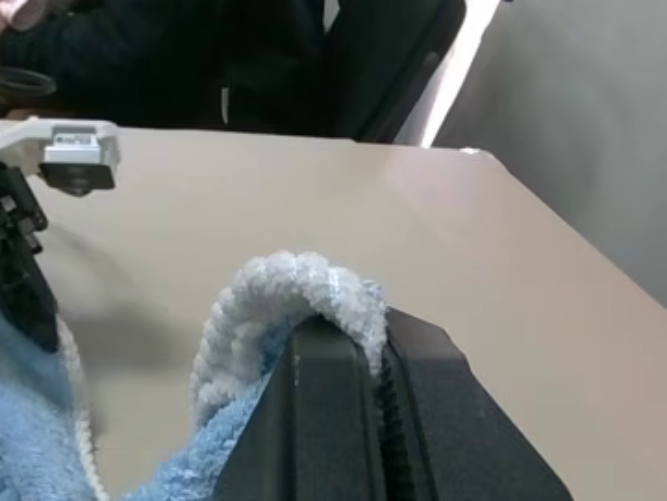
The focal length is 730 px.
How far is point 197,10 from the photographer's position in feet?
3.019

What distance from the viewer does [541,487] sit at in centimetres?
6.7

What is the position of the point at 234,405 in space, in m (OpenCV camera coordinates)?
(-0.014, 0.021, 0.099)

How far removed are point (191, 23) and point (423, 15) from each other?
29.3 centimetres

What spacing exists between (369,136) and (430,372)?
35.16 inches

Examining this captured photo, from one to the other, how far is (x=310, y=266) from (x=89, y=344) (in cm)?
36.7

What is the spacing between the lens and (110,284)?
0.477m

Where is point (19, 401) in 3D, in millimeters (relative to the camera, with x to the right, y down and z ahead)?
(-156, 75, 353)

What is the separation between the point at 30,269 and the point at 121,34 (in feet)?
1.990

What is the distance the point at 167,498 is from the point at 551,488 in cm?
5.0

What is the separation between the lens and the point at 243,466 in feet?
0.221

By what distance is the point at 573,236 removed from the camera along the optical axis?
0.819 metres

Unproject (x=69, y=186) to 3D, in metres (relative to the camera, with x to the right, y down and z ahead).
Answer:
(-0.148, -0.036, 0.401)

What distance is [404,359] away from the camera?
3.11 inches

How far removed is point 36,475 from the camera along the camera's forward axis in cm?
31.6

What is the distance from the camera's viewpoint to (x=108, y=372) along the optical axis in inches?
16.25

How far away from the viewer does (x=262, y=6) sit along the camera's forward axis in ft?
3.144
